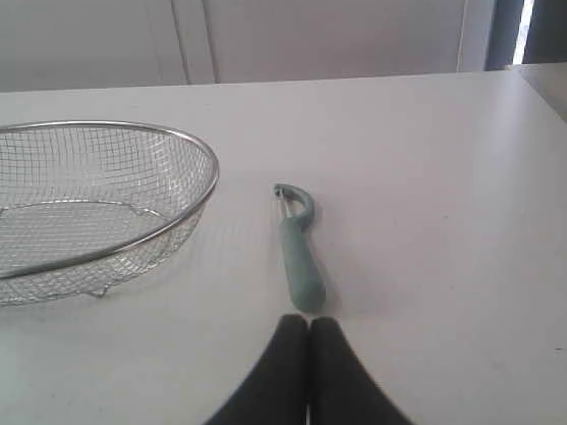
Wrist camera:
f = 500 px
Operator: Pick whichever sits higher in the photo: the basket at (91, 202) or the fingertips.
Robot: the basket at (91, 202)
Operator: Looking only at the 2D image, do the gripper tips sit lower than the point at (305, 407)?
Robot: no
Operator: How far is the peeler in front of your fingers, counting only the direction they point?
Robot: around 204 mm
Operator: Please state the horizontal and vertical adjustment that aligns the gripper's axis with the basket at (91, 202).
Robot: 204 mm to the left / 78 mm down
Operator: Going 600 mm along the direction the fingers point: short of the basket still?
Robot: no
